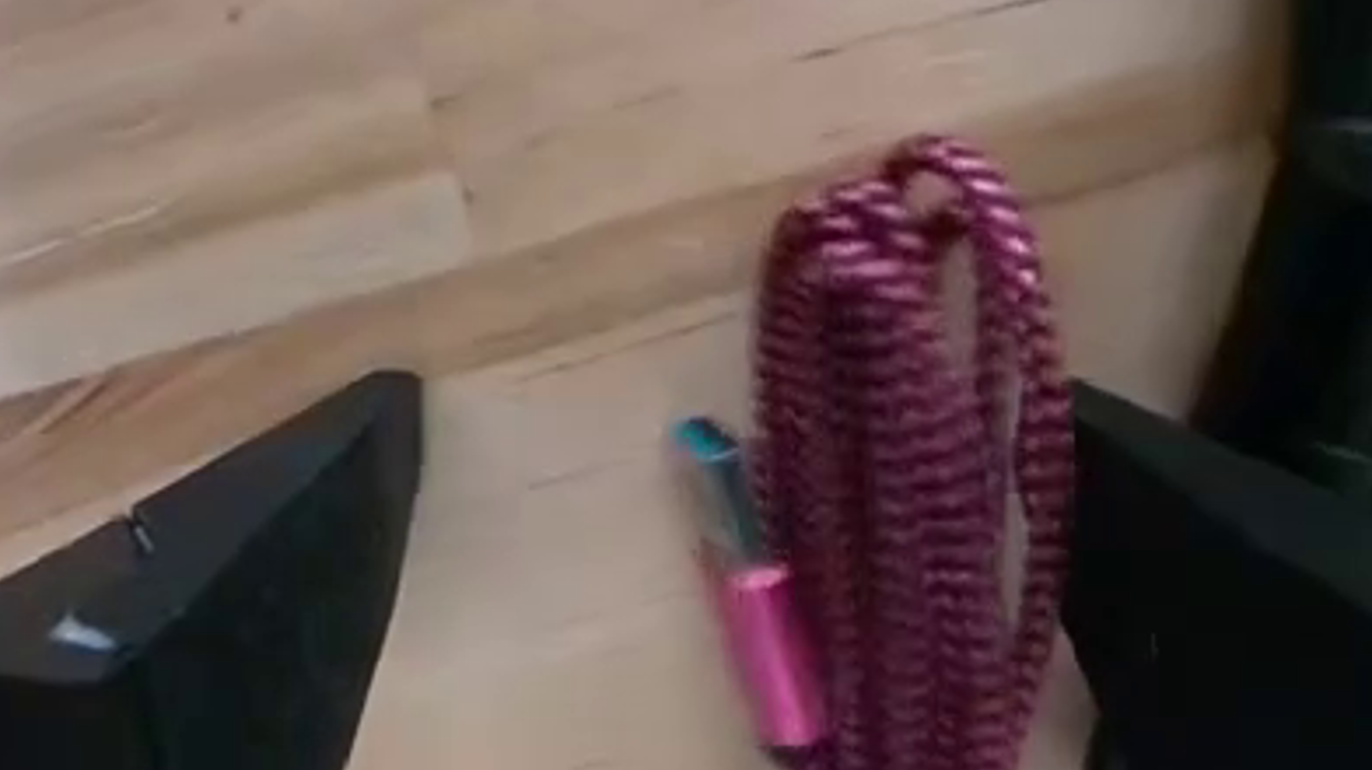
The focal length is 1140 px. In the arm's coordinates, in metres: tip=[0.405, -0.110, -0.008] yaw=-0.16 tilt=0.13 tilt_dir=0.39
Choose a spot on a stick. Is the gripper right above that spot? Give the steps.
Stick: pixel (771, 652)
Spot straight below the gripper: (737, 432)
Offset right in the image ≈ 0.003 m
Offset up in the image ≈ -0.022 m
Image right, in the arm's axes = (cos(yaw), sin(yaw)) = (cos(-0.16), sin(-0.16)) = (0.987, -0.159)
Image up, in the arm's axes = (-sin(yaw), cos(yaw)) = (0.159, 0.987)
Move = offset right × image right + offset up × image up = 0.003 × (0.987, -0.159) + (-0.022) × (0.159, 0.987) = (-0.001, -0.022) m
New position = tip + move = (0.405, -0.110) + (-0.001, -0.022) = (0.404, -0.132) m
Length of the move = √((-0.001)² + (-0.022)²) = 0.022 m
Lined up (within 0.02 m)? 0.022 ≥ 0.02, so no
